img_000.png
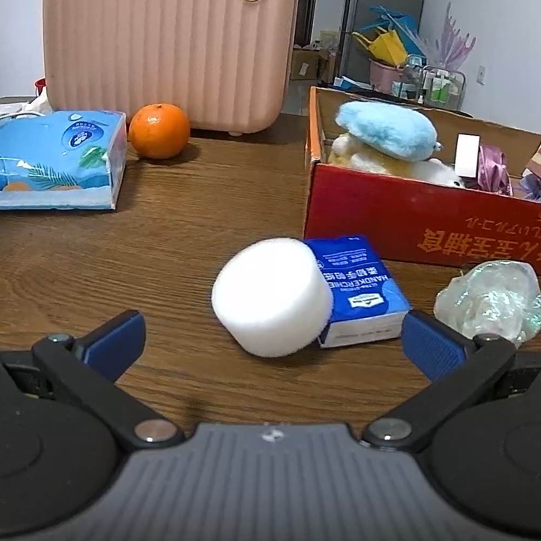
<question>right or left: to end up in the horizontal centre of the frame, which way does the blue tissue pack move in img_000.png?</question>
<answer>left</answer>
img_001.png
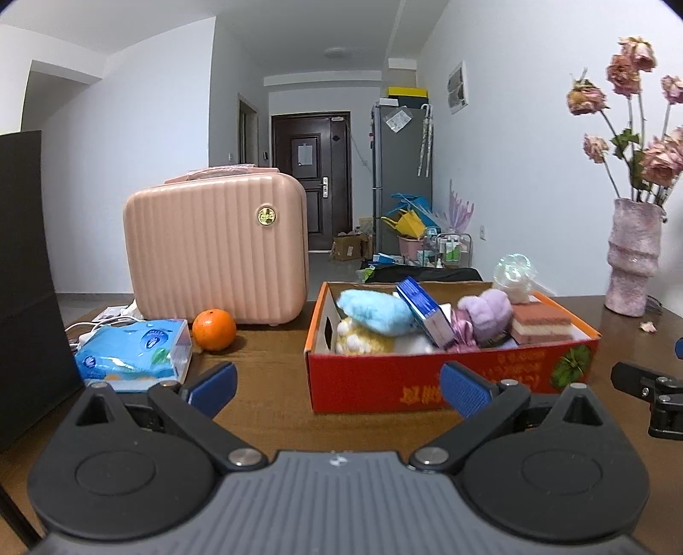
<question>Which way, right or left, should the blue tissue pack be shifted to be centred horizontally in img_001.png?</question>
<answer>right</answer>
